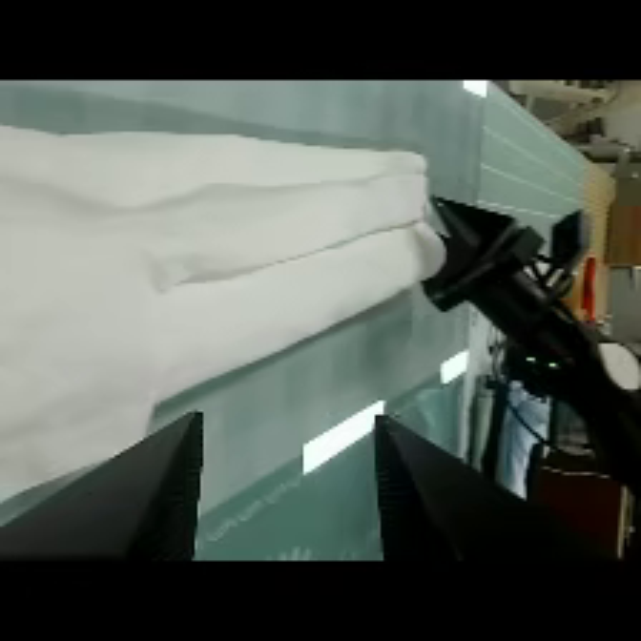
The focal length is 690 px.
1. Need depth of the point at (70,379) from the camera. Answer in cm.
31.3 cm
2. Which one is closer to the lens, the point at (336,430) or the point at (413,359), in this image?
the point at (336,430)
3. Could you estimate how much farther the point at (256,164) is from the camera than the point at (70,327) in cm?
12.4 cm
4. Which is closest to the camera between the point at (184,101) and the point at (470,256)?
the point at (184,101)
